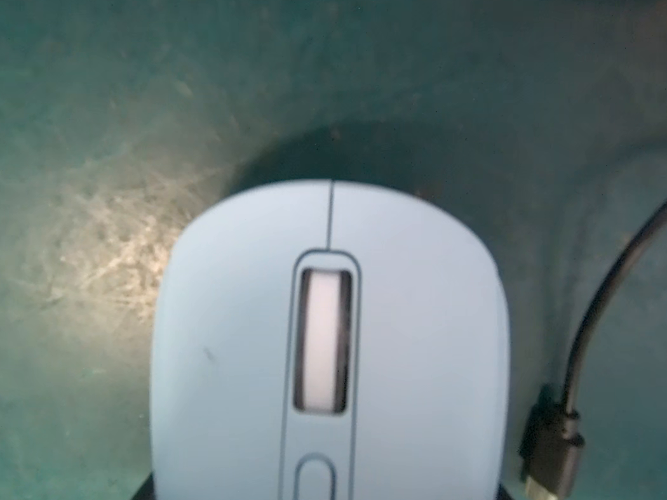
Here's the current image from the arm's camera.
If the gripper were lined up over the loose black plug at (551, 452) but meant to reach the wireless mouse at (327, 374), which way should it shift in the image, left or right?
Left
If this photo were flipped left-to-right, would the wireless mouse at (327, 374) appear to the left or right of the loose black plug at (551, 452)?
Right
